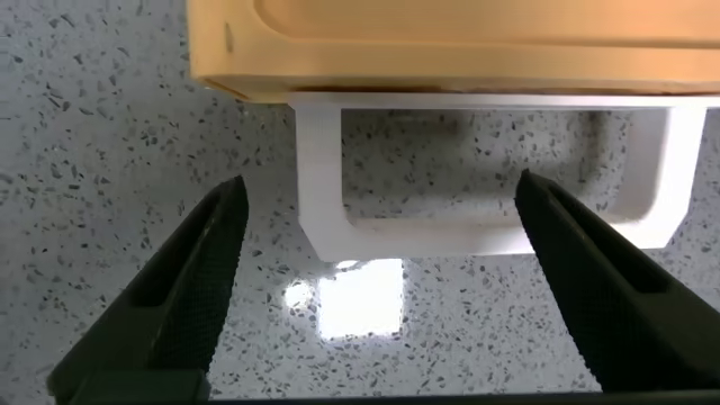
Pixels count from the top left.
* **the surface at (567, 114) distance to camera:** 6.6 inches.
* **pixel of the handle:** (473, 234)
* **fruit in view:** No.
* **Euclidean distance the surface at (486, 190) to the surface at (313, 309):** 3.9 inches.
